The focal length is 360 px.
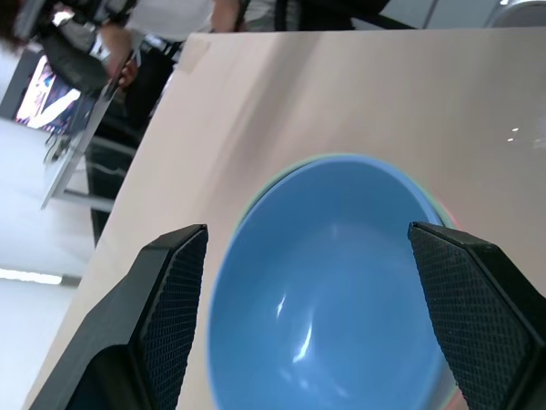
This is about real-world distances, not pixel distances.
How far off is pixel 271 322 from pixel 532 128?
187 millimetres

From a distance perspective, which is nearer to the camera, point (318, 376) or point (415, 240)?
point (415, 240)

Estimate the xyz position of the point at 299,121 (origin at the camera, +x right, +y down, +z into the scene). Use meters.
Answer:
(0.026, -0.081, 0.347)

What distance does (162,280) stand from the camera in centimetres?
7.1

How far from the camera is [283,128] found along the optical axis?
1.190 ft

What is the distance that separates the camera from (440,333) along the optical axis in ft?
0.286

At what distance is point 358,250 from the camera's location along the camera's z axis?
0.714ft

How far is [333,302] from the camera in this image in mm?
224

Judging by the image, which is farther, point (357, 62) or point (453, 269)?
point (357, 62)

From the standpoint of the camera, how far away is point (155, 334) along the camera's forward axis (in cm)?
6.5

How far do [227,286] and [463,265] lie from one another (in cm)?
15.6

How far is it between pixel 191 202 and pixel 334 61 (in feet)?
0.793

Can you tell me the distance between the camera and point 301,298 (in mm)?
230

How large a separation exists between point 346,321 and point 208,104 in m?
0.388

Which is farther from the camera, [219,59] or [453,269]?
[219,59]

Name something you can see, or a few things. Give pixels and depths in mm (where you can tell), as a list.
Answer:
- blue bowl (338, 293): 224 mm
- person (175, 6)

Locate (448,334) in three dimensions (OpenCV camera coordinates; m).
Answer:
(0.041, 0.030, 0.083)

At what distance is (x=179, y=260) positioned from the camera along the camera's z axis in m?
0.078
